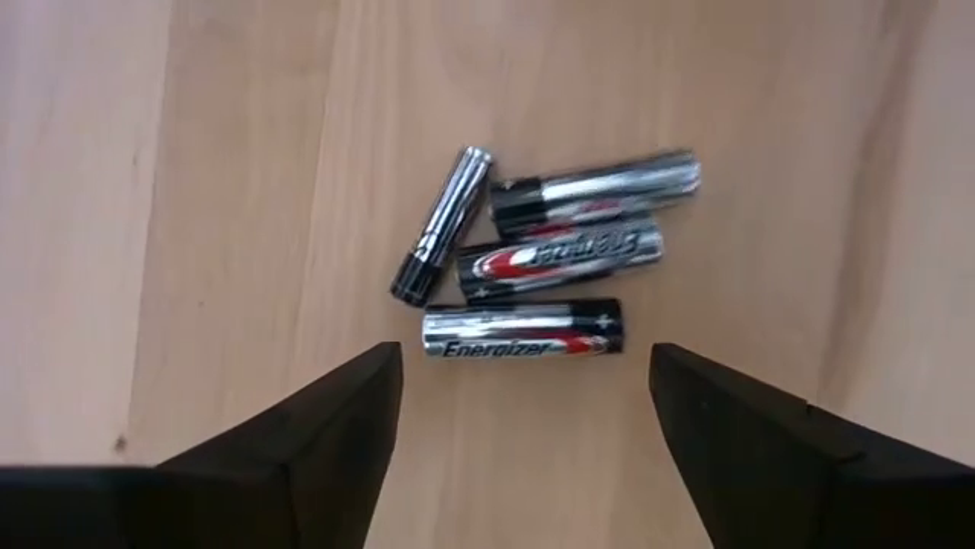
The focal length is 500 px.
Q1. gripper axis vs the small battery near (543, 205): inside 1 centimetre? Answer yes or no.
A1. No

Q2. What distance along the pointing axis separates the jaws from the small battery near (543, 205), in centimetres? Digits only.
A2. 2.3

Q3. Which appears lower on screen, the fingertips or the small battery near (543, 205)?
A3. The fingertips

